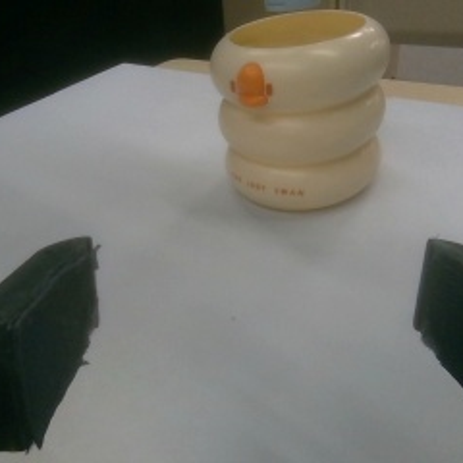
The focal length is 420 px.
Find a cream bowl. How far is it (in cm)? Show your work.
Location: (296, 62)
Endpoints: (211, 73), (389, 51)
Size in pixels = √((389 - 211)² + (73 - 51)²) = 179 px
Actual size ≈ 9.9 cm
Depth = focal length · actual size / size in pixels = 420 · 9.9 / 179 = 23.2 cm
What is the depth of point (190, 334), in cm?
20.7
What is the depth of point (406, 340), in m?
0.187
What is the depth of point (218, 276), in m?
0.236
